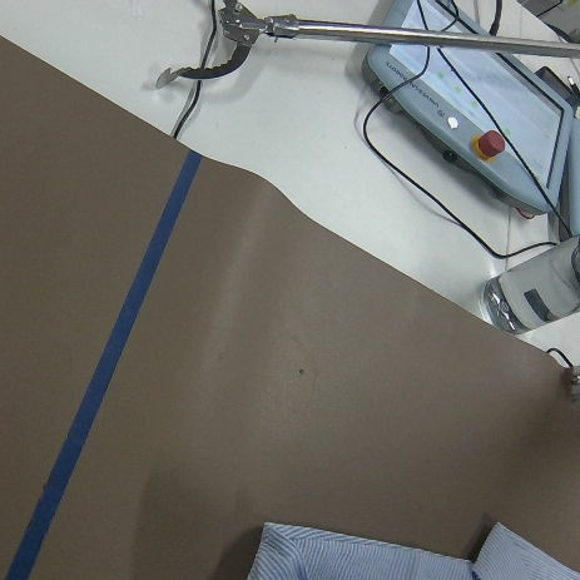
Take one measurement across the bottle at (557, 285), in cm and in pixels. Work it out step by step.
True size ≈ 6.5 cm
Edges: (542, 253), (571, 313)
Size in the image = √((571 − 542)² + (313 − 253)²) = 67 px
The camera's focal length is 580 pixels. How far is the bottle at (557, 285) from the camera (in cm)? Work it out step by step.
Distance = focal length × true size / size in the image = 580 × 6.5 / 67 = 56.3 cm
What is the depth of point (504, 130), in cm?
71.2
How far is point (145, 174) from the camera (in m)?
0.38
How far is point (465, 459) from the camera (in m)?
0.42
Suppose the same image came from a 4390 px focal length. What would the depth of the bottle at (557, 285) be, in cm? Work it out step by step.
Distance = focal length × true size / size in the image = 4390 × 6.5 / 67 = 425.9 cm
